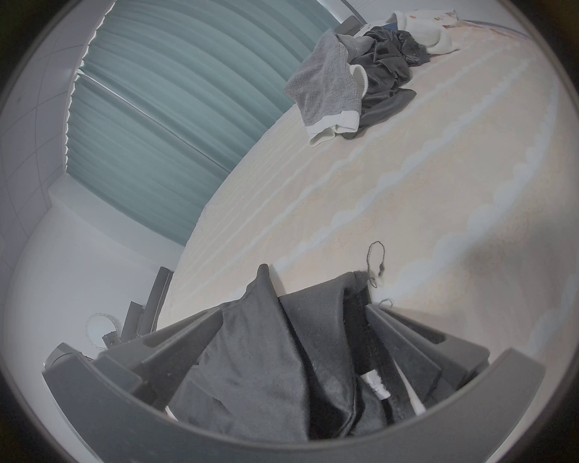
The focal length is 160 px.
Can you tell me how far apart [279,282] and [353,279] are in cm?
8.7

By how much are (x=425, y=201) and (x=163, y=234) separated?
277.2 centimetres

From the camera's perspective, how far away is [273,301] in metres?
0.147

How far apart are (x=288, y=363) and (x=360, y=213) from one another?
0.139m

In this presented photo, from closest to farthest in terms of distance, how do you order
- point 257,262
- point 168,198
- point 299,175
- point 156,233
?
1. point 257,262
2. point 299,175
3. point 168,198
4. point 156,233

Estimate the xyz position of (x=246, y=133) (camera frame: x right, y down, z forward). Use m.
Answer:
(-0.369, -0.855, 1.191)

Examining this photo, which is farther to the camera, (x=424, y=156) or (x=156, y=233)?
(x=156, y=233)

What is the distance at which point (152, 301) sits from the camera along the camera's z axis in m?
1.558

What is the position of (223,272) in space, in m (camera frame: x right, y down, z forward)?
(-0.131, 0.081, 0.292)

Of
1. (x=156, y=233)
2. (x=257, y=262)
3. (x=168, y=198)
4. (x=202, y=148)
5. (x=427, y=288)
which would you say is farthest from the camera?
(x=156, y=233)

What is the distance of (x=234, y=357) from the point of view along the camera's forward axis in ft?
0.473

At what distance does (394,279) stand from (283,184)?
24.1 cm

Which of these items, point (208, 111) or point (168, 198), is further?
point (168, 198)

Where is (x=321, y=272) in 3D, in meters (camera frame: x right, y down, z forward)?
(0.028, 0.035, 0.132)

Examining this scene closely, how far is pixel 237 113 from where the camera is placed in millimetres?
1050

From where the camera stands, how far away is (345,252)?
0.409 ft

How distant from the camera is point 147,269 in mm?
1726

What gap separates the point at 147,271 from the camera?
1.715m

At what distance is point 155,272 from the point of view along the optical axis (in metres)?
1.791

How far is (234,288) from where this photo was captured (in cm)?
22.9

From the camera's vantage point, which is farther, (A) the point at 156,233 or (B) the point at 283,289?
(A) the point at 156,233

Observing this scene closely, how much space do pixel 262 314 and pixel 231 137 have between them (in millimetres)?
1476

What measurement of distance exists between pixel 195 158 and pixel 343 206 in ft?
5.410
